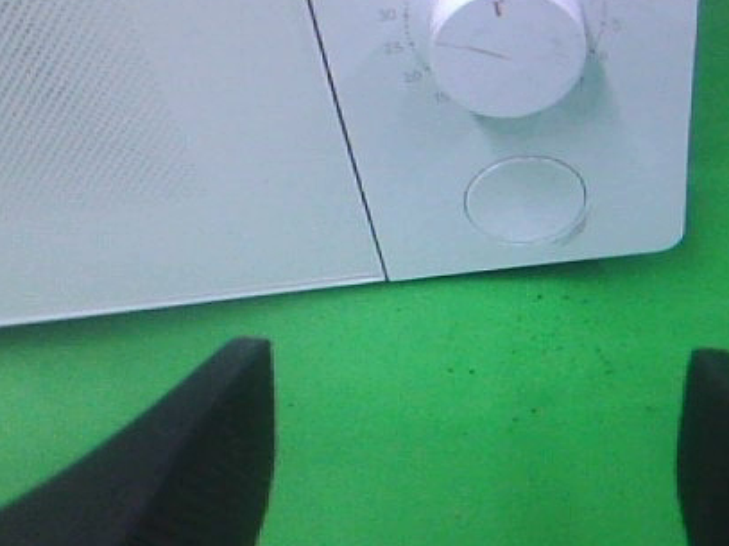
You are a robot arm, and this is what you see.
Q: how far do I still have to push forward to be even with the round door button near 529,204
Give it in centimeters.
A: 13.3 cm
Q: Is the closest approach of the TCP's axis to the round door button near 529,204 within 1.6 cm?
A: no
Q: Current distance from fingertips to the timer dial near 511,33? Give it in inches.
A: 4.0 in
